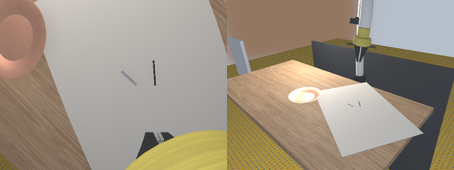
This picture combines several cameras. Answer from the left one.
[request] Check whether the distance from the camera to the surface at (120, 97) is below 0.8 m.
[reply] Yes.
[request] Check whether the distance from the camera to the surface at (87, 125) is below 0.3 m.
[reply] No.
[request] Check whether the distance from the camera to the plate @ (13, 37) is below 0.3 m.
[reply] No.
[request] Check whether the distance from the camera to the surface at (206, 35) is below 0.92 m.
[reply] Yes.
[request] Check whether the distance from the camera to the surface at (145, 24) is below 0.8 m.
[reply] Yes.
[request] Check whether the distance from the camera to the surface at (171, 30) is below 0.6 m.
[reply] Yes.
